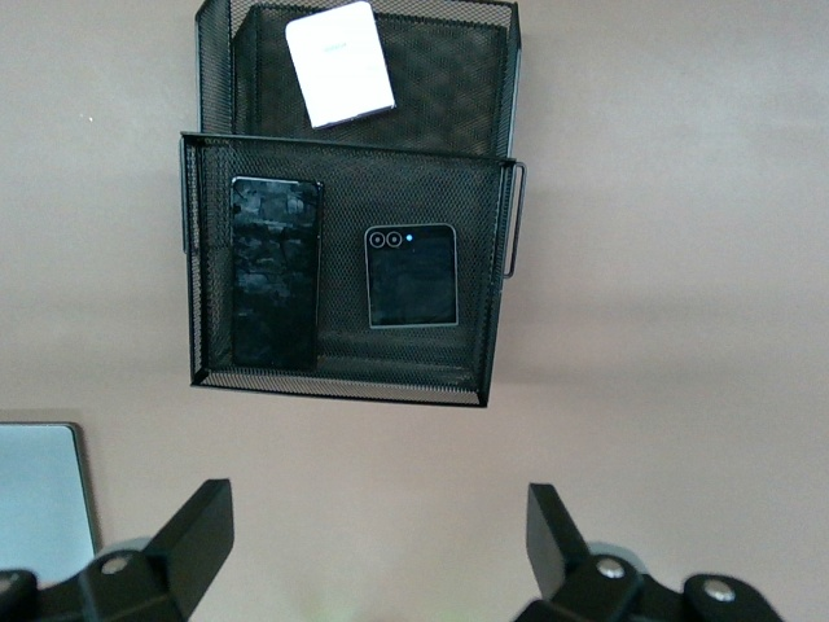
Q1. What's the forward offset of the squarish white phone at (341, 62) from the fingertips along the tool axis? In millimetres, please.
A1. Something like 316 mm.

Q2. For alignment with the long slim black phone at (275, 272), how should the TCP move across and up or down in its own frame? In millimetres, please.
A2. The sideways and vertical offset from the gripper's axis to the long slim black phone at (275, 272) is 104 mm left and 64 mm up.

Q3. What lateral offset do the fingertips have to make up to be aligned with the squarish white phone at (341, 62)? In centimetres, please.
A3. Roughly 5.5 cm left for the squarish white phone at (341, 62).

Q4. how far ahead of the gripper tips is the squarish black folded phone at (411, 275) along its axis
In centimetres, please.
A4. 24.2 cm more.

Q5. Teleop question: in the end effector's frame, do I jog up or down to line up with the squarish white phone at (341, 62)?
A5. In the gripper's frame, the vertical direction toward the squarish white phone at (341, 62) is up.

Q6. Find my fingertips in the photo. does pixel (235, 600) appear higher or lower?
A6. In the photo, pixel (235, 600) appears lower than the fingertips.

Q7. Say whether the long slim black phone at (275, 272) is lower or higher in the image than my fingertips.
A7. In the image, the long slim black phone at (275, 272) appears higher than the fingertips.

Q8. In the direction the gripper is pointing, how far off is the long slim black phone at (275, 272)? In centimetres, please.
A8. 25.8 cm forward.

